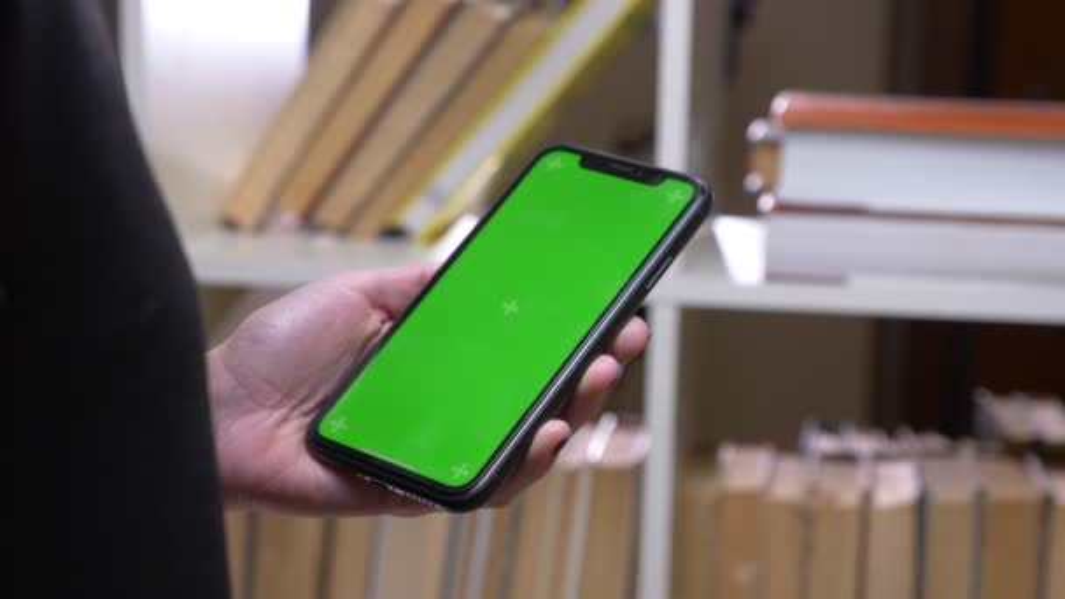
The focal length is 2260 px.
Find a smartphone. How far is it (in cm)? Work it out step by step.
Pixel: (510, 324)
Opposite edges: (366, 475), (657, 170)
Span in pixels = √((657 − 366)² + (475 − 170)²) = 422 px
Physical span ≈ 15.2 cm
Depth = focal length × physical span / span in pixels = 2260 × 15.2 / 422 = 81.4 cm
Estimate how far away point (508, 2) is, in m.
1.06
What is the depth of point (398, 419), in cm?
80.8
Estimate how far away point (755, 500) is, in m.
1.04
